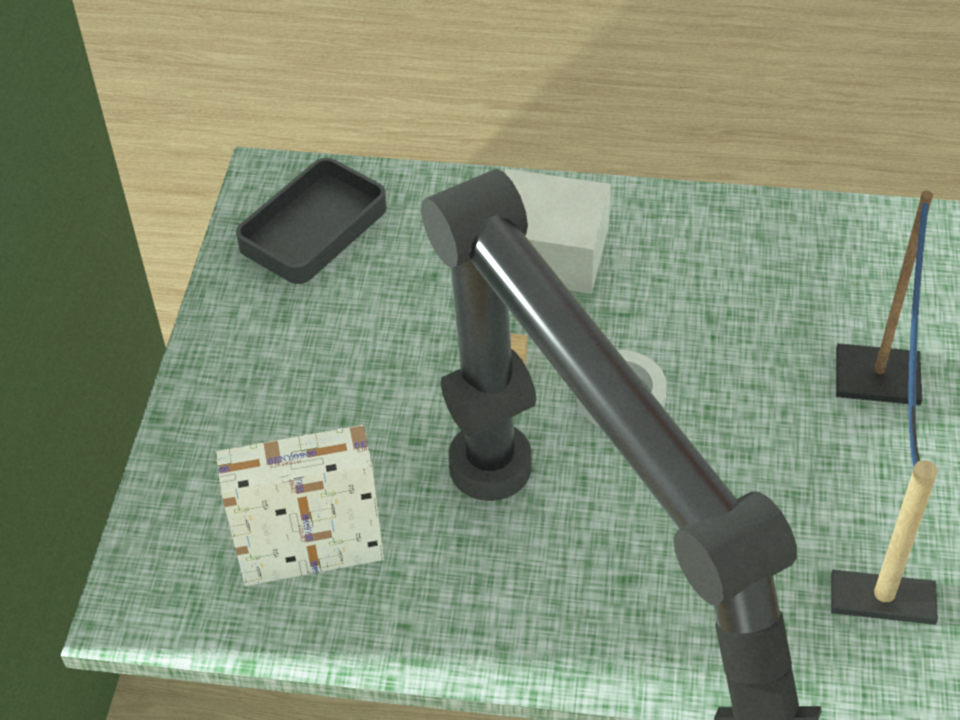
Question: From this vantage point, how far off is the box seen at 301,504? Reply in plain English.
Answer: About 1.66 metres from the camera.

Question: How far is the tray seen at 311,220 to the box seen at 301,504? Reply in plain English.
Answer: I get 0.58 metres.

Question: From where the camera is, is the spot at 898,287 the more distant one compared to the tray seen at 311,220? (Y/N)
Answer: N.

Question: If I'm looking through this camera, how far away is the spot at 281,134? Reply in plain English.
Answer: 3.37 metres from the camera.

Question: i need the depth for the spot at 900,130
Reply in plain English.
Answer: Maybe 3.33 metres.

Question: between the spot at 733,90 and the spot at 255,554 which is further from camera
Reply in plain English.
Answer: I'd go with the spot at 733,90.

